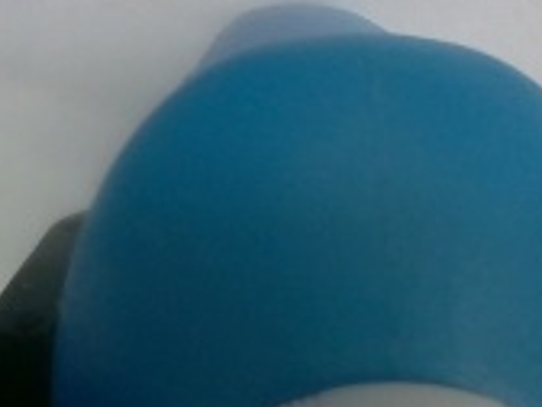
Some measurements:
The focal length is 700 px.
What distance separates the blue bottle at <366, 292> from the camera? 2.5 inches
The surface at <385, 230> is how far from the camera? 2.6 inches
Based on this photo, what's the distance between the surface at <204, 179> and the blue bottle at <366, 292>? 0.8 inches
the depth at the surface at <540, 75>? 8.0 inches
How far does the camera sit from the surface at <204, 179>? 2.7 inches
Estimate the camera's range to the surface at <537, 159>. 2.9 inches
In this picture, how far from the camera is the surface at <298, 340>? 2.5 inches
